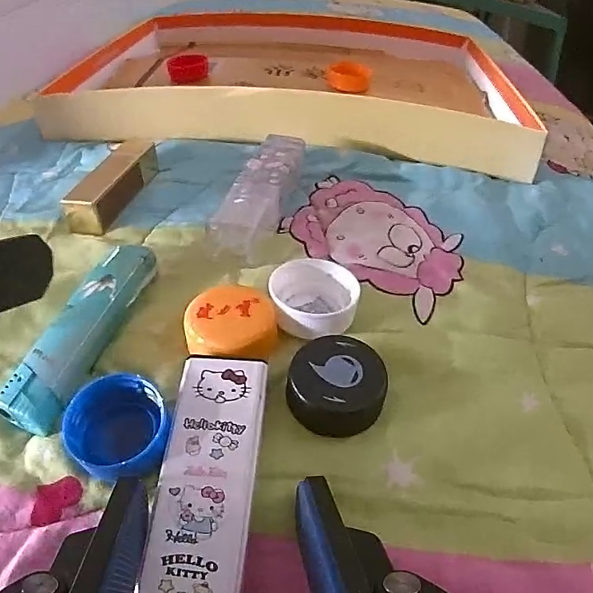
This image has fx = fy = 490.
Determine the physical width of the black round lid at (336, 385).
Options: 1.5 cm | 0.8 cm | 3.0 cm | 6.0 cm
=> 3.0 cm
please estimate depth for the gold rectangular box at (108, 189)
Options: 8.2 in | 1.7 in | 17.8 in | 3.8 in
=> 8.2 in
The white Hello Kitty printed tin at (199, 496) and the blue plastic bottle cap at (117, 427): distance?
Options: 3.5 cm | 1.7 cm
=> 3.5 cm
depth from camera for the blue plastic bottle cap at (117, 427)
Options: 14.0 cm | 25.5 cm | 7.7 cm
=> 14.0 cm
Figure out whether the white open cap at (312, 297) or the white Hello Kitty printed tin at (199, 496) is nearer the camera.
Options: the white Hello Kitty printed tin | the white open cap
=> the white Hello Kitty printed tin
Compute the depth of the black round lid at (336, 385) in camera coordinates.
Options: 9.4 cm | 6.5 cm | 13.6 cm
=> 13.6 cm
